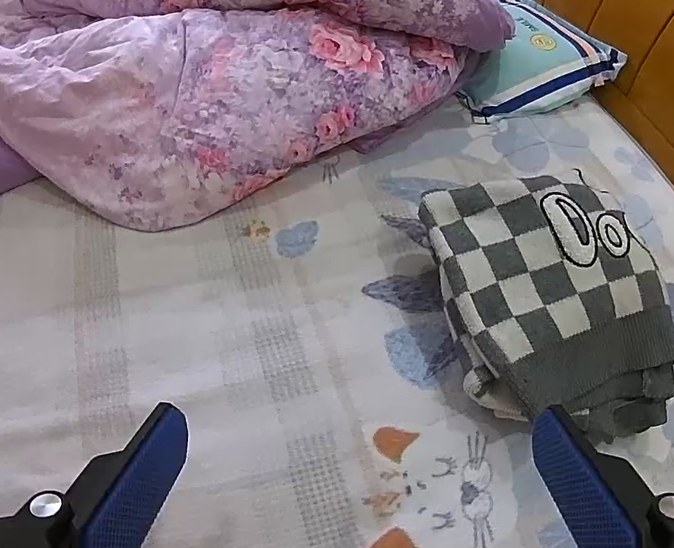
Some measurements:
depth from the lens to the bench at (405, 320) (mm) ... Not found.
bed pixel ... (132, 325)
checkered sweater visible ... Yes.
